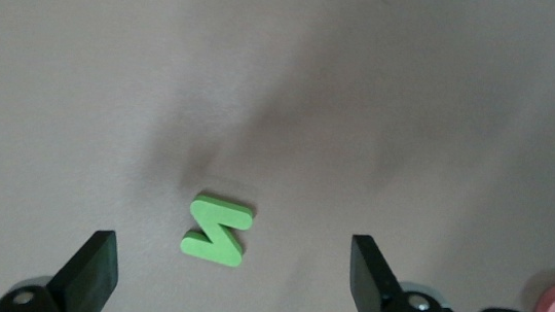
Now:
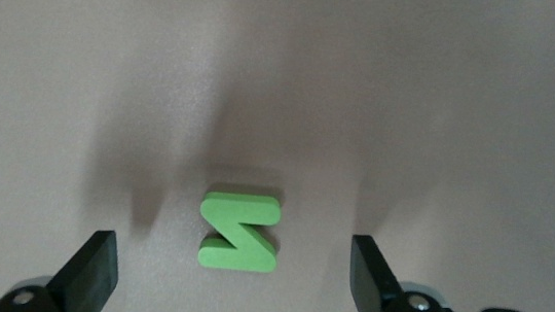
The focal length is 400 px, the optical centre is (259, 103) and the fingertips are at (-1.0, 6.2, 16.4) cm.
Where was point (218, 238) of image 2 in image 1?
[199, 233]
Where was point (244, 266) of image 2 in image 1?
[215, 258]
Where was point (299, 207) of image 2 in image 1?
[268, 219]
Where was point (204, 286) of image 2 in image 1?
[180, 269]
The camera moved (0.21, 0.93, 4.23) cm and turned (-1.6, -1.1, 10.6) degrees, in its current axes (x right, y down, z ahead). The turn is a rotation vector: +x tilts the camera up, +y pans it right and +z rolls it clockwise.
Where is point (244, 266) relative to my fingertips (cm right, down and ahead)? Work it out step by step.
Match in image 1: (215, 258)
Lens distortion: small
Without the rotation = (215, 258) rotated by (1.6, 1.1, -10.6) degrees = (251, 250)
Disparity in y = 250 - 266 = -16 px
Pixels from centre = 250 - 103 = 147 px
Depth = (focal length × move down - pixels from centre × move ahead) / disparity = (400 × 0.93 - 147 × 4.23) / (-16) = (372 - 621.81) / (-16) = -249.81 / (-16) = 15.6 cm
Right of the camera = (x - centre x) × depth / focal length = (244 - 259) × 15.6 / 400 = -0.6 cm
Down from the camera = (y - centre y) × depth / focal length = (266 - 103) × 15.6 / 400 = 6.4 cm
From the fingertips = (right, down, depth) - fingertips = (-0.6, 6.4, 15.6) - (-1.0, 6.2, 16.4) = (0.4, 0.2, -0.8) cm
Between the fingers? yes
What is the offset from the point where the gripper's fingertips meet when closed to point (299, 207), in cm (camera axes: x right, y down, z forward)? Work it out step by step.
Match in image 1: (268, 219)
Lens distortion: small
Without the rotation = (268, 219) rotated by (1.6, 1.1, -10.6) degrees = (296, 203)
Disparity in y = 203 - 207 = -4 px, too small to triangulate
Depth ≈ 16.3 cm
Right of the camera = (x - centre x) × depth / focal length = (299 - 259) × 16.3 / 400 = 1.6 cm
Down from the camera = (y - centre y) × depth / focal length = (207 - 103) × 16.3 / 400 = 4.2 cm
From the fingertips = (right, down, depth) - fingertips = (1.6, 4.2, 16.3) - (-1.0, 6.2, 16.4) = (2.6, -2.0, -0.1) cm
Between the fingers? no
